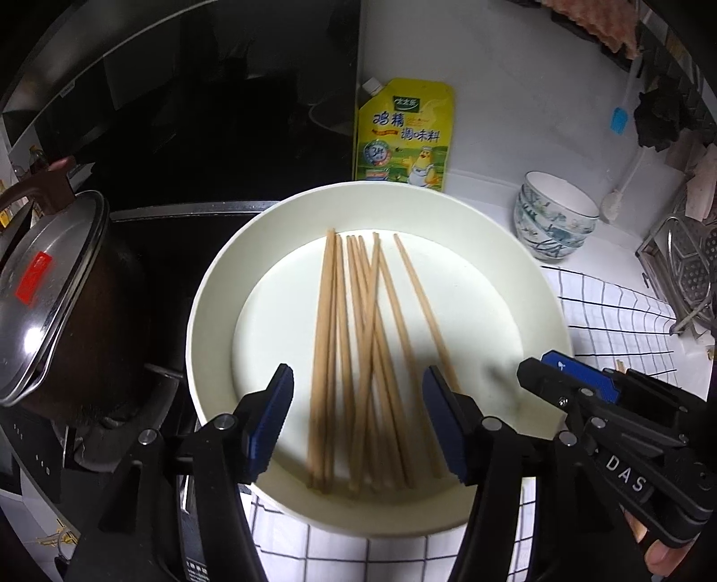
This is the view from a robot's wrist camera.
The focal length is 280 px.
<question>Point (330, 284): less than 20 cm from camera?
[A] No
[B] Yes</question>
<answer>[A]</answer>
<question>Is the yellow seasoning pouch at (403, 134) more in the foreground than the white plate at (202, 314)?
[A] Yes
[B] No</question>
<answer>[B]</answer>
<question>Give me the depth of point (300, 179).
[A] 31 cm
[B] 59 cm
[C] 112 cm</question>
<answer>[A]</answer>
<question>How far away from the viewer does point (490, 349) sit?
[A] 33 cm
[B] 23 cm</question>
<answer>[B]</answer>
